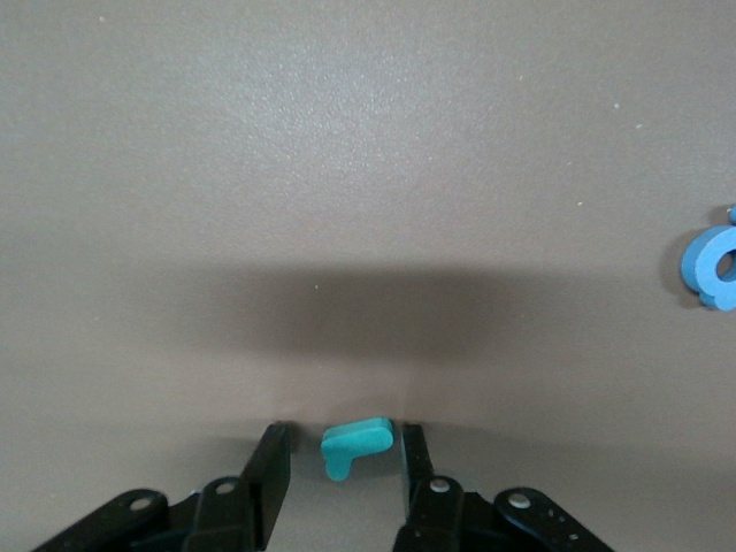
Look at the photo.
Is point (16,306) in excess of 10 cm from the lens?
yes
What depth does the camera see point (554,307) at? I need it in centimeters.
15.1 cm
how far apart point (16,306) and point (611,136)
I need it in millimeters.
206 mm
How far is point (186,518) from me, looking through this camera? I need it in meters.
0.111 m
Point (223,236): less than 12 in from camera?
yes
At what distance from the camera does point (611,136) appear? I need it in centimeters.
14.2 cm
